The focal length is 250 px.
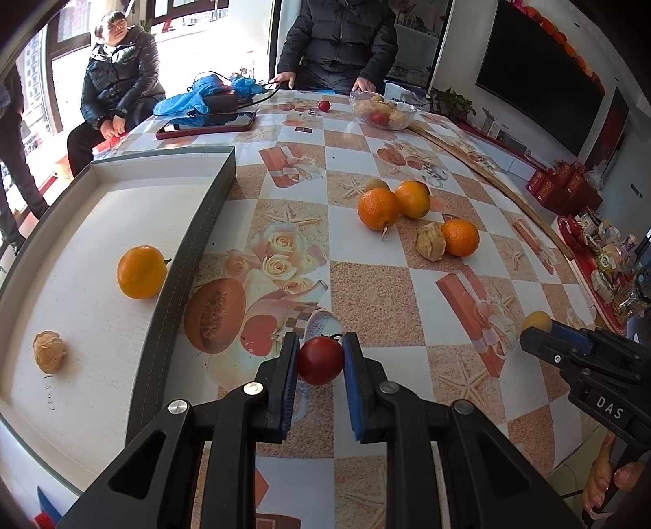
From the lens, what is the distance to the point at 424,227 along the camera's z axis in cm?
19.1

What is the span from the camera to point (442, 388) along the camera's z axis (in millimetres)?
134

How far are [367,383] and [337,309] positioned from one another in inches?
3.23

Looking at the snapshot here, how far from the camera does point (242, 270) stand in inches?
6.58

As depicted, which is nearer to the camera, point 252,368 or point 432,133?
point 252,368

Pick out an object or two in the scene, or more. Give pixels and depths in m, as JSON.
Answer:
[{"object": "tray", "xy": [195, 228], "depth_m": 0.151}, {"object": "red fruit", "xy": [320, 360], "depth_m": 0.108}]

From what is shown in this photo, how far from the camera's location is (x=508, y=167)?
175.3 centimetres

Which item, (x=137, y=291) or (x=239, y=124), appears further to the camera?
(x=239, y=124)

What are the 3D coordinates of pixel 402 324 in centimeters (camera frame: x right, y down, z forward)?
(5.5, 3.1, 15.8)

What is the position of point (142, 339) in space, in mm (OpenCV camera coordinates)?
(-111, 39, 125)

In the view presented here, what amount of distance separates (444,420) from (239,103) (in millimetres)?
519

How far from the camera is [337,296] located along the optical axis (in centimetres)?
16.6

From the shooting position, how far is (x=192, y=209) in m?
0.20

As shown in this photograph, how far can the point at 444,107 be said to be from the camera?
1.58 meters

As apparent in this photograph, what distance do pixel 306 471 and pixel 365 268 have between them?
141mm

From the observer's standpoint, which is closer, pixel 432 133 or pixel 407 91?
pixel 432 133

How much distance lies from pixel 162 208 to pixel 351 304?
0.620ft

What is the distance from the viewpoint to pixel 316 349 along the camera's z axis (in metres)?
0.11
